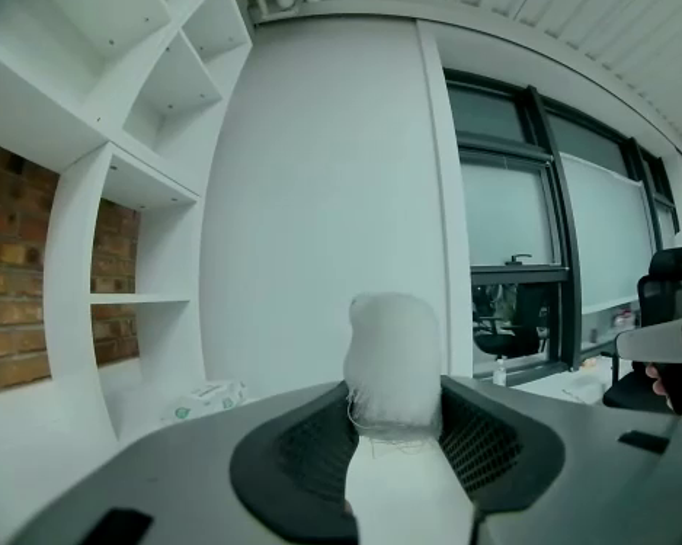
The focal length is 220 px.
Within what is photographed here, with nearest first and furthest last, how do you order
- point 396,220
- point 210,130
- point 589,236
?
point 210,130, point 396,220, point 589,236

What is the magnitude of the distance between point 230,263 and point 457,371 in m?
0.945

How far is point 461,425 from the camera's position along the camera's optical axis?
6.4 cm

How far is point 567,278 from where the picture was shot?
35.44 inches

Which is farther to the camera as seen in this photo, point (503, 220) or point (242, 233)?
point (503, 220)

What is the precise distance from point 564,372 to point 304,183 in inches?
70.76

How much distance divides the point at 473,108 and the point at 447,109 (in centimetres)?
70.1

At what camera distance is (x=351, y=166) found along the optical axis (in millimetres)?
808

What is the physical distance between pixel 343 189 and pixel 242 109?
0.658m

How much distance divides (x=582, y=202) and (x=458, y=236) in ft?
4.274

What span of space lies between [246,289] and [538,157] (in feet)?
5.779

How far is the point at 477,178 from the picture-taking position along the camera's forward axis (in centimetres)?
106.7

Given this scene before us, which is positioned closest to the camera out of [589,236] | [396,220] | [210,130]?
[210,130]

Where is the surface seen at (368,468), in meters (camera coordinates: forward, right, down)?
(0.389, 0.040, 0.435)

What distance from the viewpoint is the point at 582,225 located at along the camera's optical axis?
3.067 feet

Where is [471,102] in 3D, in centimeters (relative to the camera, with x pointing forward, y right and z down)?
(115.5, 86.8, -124.3)

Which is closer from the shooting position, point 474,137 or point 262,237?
point 262,237

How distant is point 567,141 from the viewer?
3.300ft

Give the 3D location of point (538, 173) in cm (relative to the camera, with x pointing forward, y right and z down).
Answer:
(102.6, 128.5, -69.1)

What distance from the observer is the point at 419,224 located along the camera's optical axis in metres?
0.770

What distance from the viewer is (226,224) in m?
0.834

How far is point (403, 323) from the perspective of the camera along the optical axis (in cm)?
9.3

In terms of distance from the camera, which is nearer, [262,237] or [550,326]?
[262,237]
